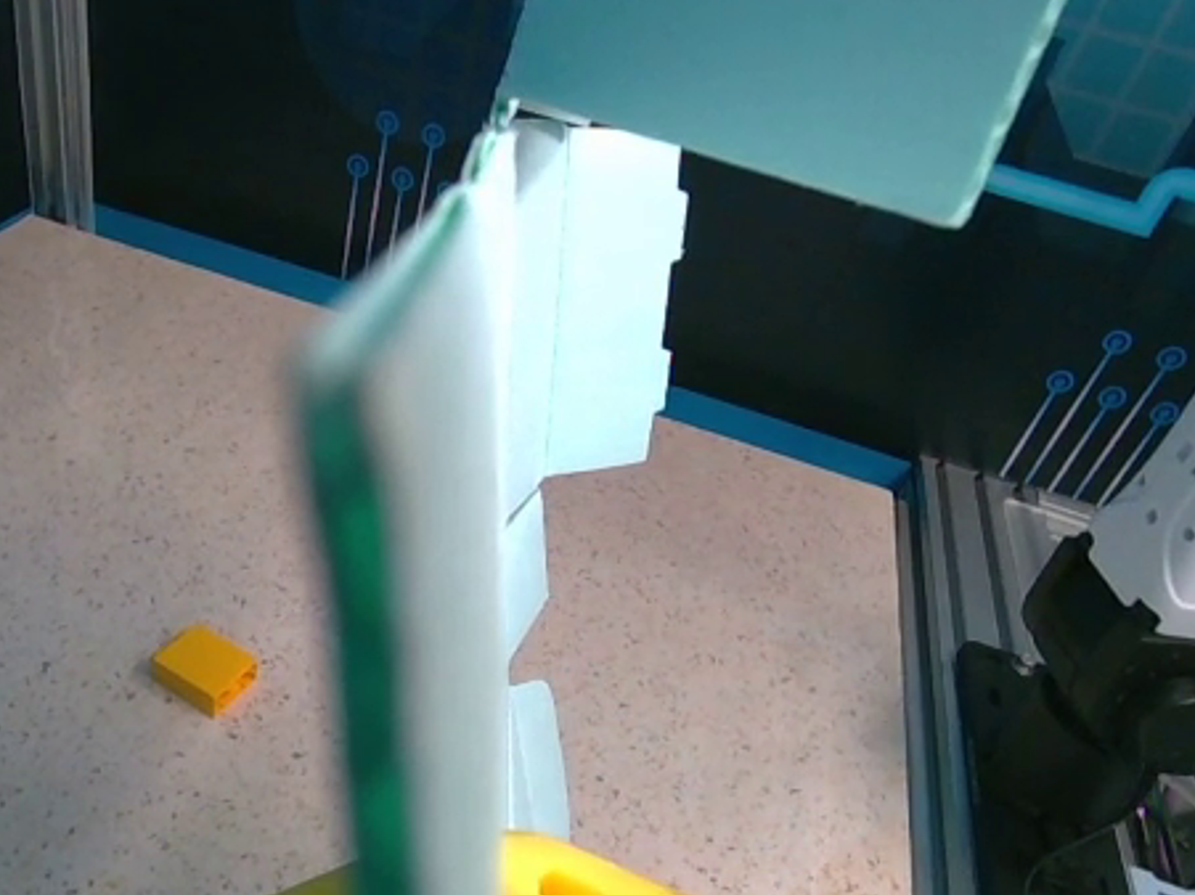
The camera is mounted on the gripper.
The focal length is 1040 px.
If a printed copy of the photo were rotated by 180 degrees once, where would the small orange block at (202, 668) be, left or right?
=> right
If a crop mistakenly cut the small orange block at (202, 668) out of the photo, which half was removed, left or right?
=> left
